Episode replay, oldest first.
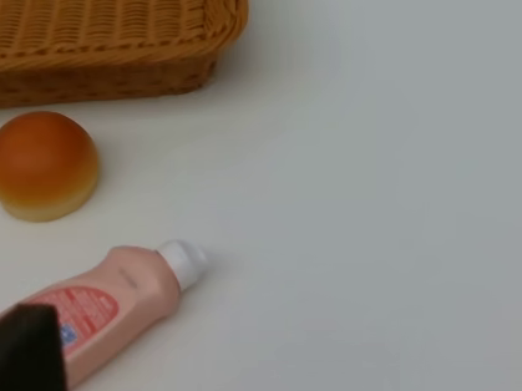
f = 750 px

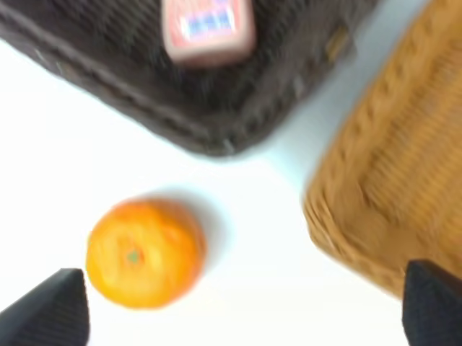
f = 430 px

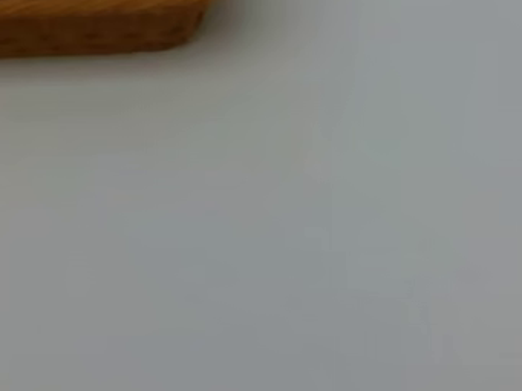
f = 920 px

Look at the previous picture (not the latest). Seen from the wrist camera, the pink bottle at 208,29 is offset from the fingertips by 1.6 cm left.
